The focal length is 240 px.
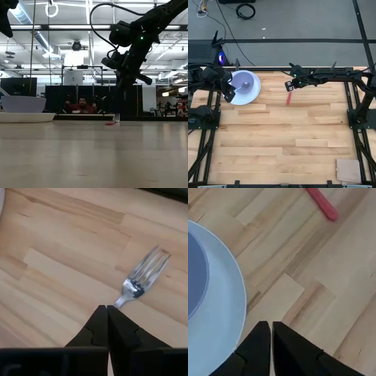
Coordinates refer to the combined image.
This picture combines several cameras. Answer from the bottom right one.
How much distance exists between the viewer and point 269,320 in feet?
1.185

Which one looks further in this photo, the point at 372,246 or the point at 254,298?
the point at 372,246

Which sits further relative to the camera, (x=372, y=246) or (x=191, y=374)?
(x=372, y=246)

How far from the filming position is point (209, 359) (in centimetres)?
30.4

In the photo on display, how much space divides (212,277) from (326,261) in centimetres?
18.8

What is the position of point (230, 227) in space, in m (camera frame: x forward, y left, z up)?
(0.389, 0.084, 0.088)

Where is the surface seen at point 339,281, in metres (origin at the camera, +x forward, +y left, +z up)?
(0.410, -0.091, 0.001)

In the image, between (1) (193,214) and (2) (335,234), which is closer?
(1) (193,214)

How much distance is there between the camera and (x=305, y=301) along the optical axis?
38.4cm

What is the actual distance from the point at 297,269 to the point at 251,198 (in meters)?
0.144

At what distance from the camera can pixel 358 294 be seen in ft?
1.350

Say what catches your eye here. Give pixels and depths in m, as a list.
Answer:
- plate [225, 291]: 0.344 m

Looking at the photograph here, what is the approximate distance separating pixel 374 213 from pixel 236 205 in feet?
0.816

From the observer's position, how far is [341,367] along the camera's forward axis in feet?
0.224

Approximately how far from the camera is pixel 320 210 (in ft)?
1.446

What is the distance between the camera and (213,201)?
39.4 cm

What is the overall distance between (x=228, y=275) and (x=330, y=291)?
0.165 metres

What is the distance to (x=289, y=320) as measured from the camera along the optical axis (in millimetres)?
369
